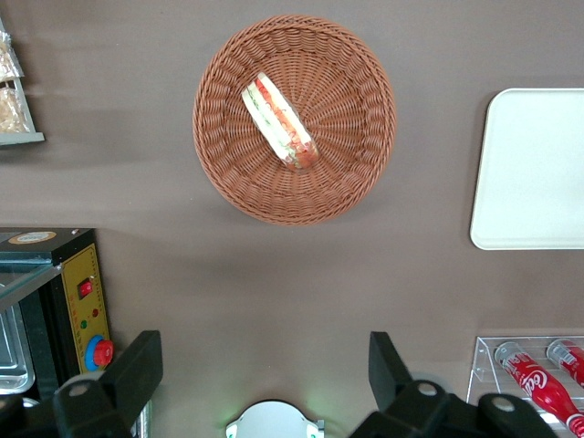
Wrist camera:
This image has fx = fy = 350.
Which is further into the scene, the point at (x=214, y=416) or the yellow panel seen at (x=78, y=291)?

The point at (x=214, y=416).

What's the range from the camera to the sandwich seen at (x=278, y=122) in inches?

Approx. 18.2 inches.

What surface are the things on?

A plain grey-brown tabletop

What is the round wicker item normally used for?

Holding or serving food

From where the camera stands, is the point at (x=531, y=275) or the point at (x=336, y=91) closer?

The point at (x=336, y=91).

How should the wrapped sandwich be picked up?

Grip it gently around the middle so the soft filling isn't squashed.

